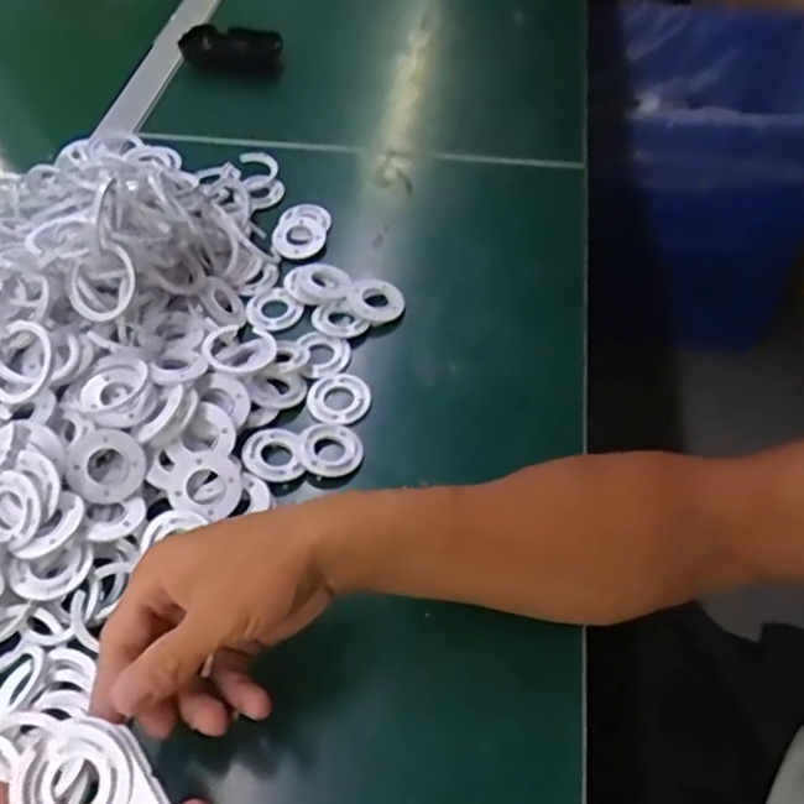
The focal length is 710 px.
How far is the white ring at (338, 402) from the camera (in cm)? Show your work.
Opposite edges: (306, 399), (371, 399)
Physical span ≈ 4.7 cm
Span in pixels = 371 - 306 = 65 px
Depth = focal length × physical span / span in pixels = 710 × 4.7 / 65 = 51.3 cm
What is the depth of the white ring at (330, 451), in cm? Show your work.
Opposite edges: (297, 450), (363, 450)
Physical span ≈ 4.4 cm
Span in pixels = 363 - 297 = 66 px
Depth = focal length × physical span / span in pixels = 710 × 4.4 / 66 = 47.3 cm
